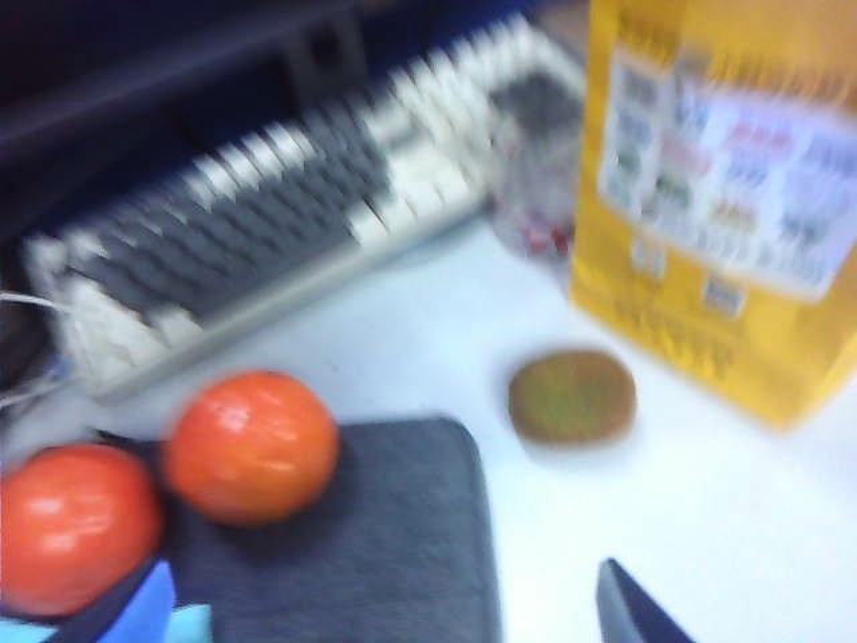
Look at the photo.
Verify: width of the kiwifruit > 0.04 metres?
yes
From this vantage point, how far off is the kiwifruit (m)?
0.323 metres
